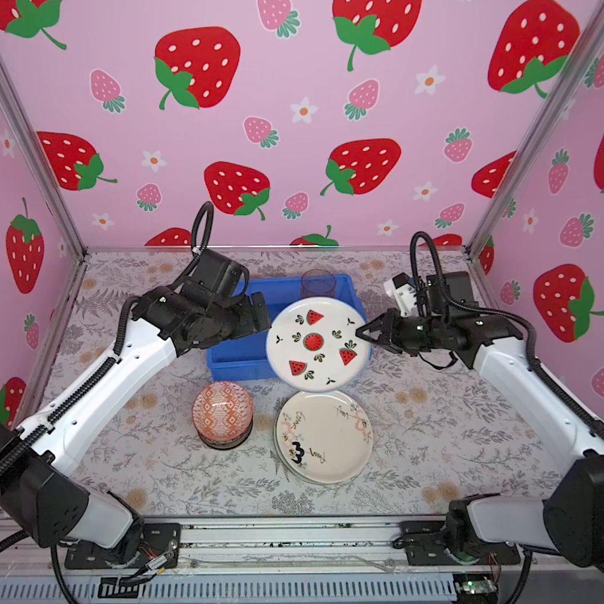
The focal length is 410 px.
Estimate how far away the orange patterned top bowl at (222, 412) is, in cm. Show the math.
Edge pixels: (201, 434), (244, 390)
Real size ~ 11.8 cm
Apparent size = sqrt((244 - 201)**2 + (434 - 390)**2) = 62 px
Distance from the camera = focal length * real size / apparent size = 410 * 11.8 / 62 = 78.0 cm
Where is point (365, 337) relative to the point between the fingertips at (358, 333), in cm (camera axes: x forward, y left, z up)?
-2.8, -0.7, -0.5
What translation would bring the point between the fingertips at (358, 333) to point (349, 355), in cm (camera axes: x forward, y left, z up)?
-2.1, 2.2, -4.2
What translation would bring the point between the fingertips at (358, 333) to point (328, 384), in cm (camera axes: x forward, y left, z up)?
-4.4, 6.6, -9.2
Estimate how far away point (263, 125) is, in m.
0.988
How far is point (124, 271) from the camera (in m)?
1.196
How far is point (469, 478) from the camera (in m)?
0.833
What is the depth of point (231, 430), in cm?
81.5
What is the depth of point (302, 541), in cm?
77.2
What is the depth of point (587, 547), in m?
0.419
